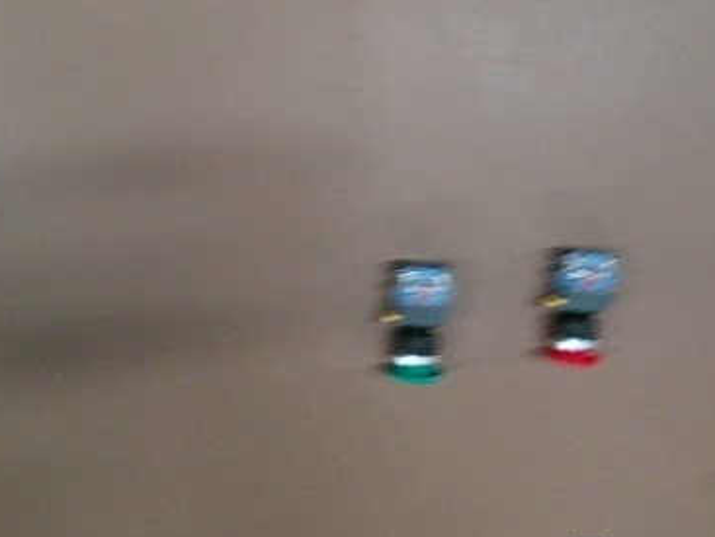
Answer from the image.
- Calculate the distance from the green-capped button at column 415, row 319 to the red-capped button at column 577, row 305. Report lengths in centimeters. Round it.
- 11 centimeters
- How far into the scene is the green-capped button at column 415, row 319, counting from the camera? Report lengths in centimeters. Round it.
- 49 centimeters
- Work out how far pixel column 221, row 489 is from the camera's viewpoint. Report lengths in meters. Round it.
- 0.54 meters
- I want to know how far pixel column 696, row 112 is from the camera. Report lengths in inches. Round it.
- 19 inches
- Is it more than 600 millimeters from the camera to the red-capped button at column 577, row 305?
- No
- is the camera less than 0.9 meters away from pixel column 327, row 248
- Yes
